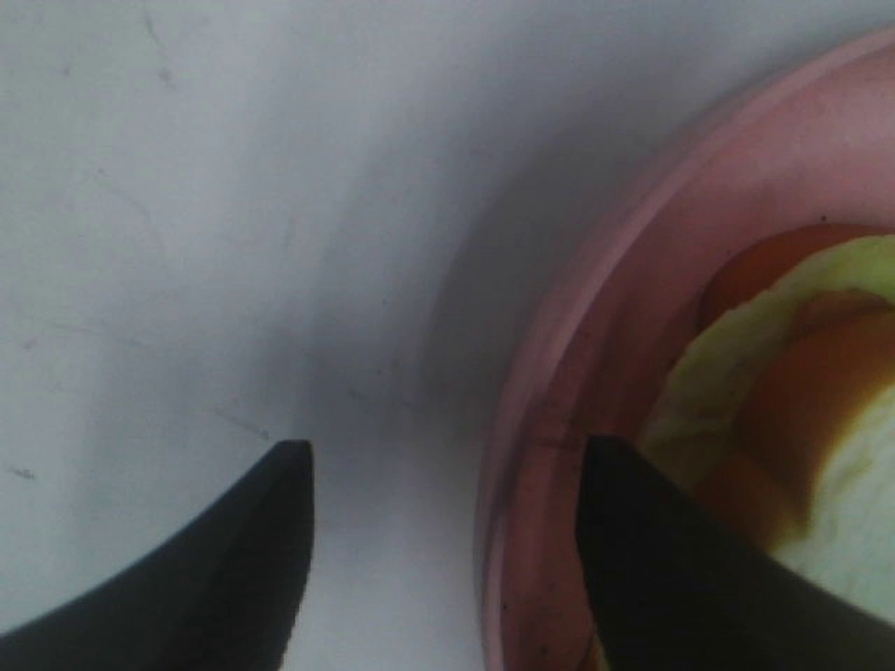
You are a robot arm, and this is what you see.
Q1. Q: how far are the fingertips from the plate located at (560,393) in centimeters? Answer in a sentence.
A1. Right now, the plate located at (560,393) is 2.9 cm from the gripper tips.

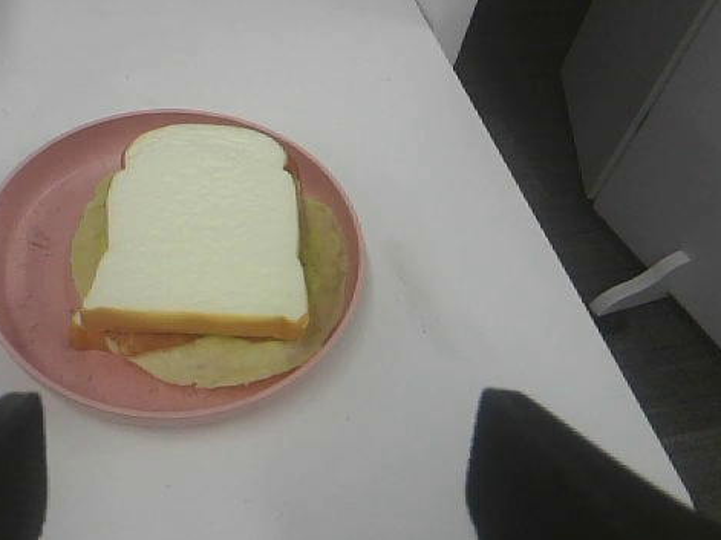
Q2. Q: how far are the fingertips from the round pink plate located at (16,294) in centimeters? Answer in a sentence.
A2. Right now, the round pink plate located at (16,294) is 31.6 cm from the gripper tips.

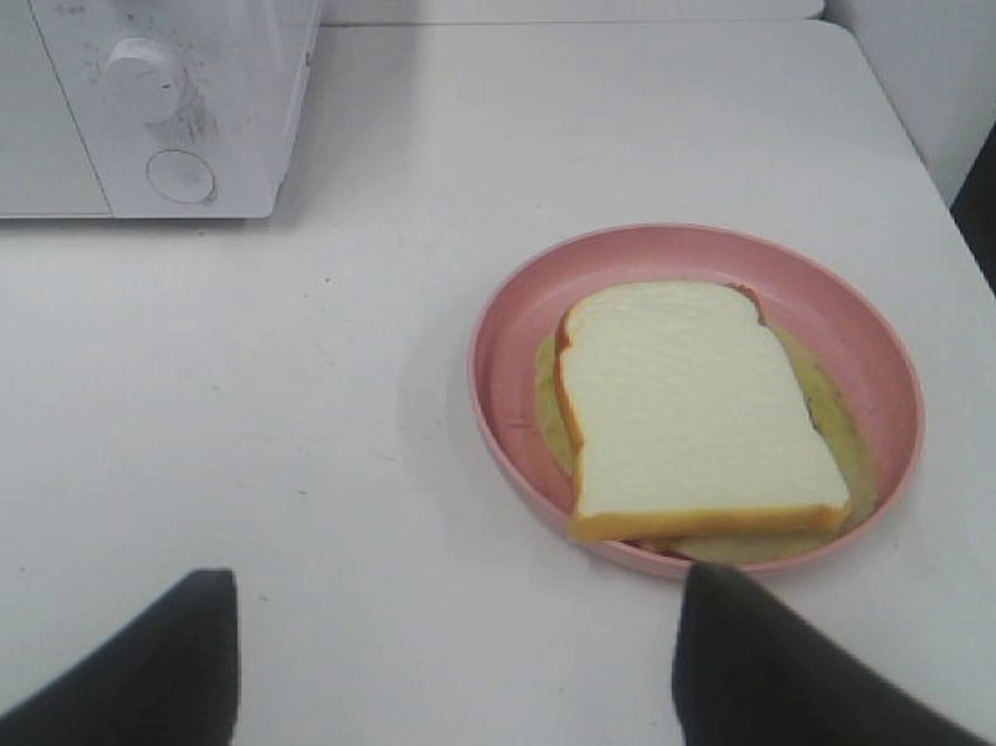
Q3. Q: how far are the fingertips from the round pink plate located at (503,361) in centimeters? Answer in a sentence.
A3. Right now, the round pink plate located at (503,361) is 33.5 cm from the gripper tips.

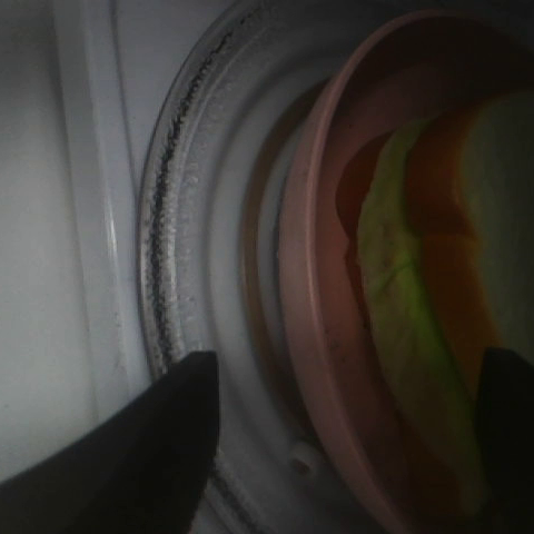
Q4. Q: how far are the fingertips from the pink plate located at (316,333) in centimeters? Answer in a sentence.
A4. Right now, the pink plate located at (316,333) is 3.3 cm from the gripper tips.

